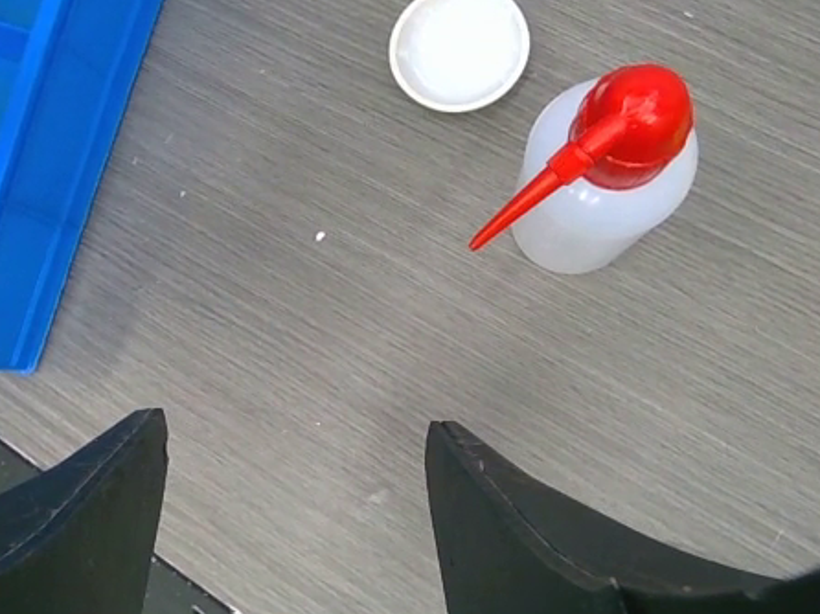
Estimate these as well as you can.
Which side of the image would the red-capped squeeze bottle move toward on its way to the small white round dish at 460,43, the left or the right?
=> Left
Is the small white round dish at 460,43 a place that the red-capped squeeze bottle reaches by moving closer to the camera or farther from the camera?
=> Farther
Image-space vertical direction of the small white round dish at 460,43 relative to the red-capped squeeze bottle: up or down?
=> Up
